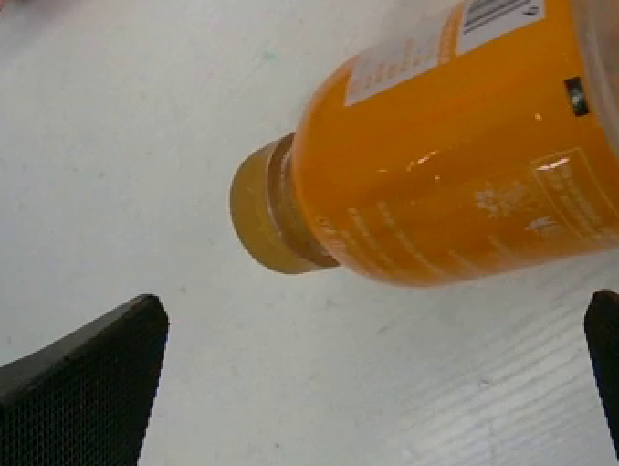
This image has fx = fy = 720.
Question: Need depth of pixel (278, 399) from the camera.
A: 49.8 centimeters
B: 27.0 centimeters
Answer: B

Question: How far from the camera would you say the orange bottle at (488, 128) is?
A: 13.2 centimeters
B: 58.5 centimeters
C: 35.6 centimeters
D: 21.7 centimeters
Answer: A

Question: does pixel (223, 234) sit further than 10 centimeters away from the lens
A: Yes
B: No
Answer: A

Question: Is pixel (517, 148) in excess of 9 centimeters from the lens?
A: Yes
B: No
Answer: A

